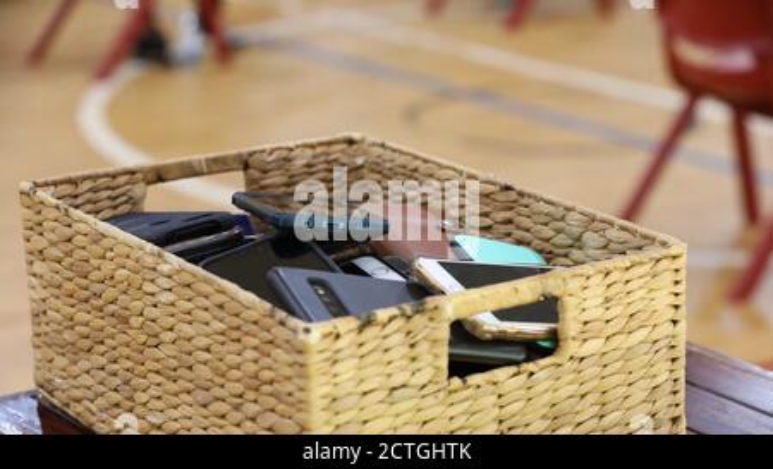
What's the camera depth reading for the teal phone case near column 497, row 251?
[A] 4.03 meters
[B] 1.46 meters
[C] 6.70 meters
[D] 2.42 meters
B

Give me the longest visible dimension of the black smartphone near column 375, row 296.
[A] 0.34 meters
[B] 0.15 meters
B

What's the distance to the phone in brown case near column 411, row 232 from the camera position?
[A] 1.48 meters
[B] 2.15 meters
A

Please compute the straight-line distance between the black smartphone near column 375, row 296 and the phone in brown case near column 411, row 232.
[A] 0.17 meters
[B] 0.04 meters
[C] 0.08 meters
A

